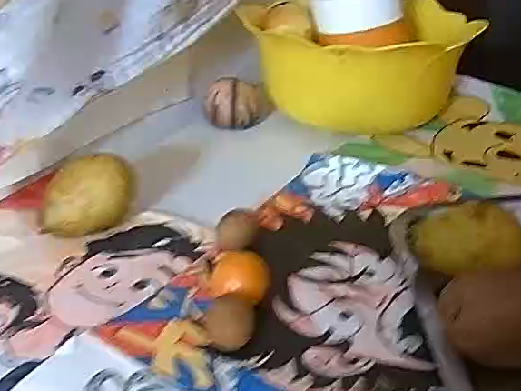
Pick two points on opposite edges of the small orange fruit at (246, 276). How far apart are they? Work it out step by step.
Actual size ≈ 3.4 cm
Edges: (211, 270), (270, 281)
Size in the image = √((270 - 211)² + (281 - 270)²) = 60 px
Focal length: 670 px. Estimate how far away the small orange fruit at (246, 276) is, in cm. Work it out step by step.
Distance from the camera = focal length × actual size / size in the image = 670 × 3.4 / 60 = 38.0 cm
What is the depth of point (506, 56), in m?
0.887
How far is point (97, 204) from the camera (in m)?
0.424
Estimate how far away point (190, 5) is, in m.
0.511
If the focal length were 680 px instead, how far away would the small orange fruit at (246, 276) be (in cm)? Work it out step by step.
Distance from the camera = focal length × actual size / size in the image = 680 × 3.4 / 60 = 38.5 cm
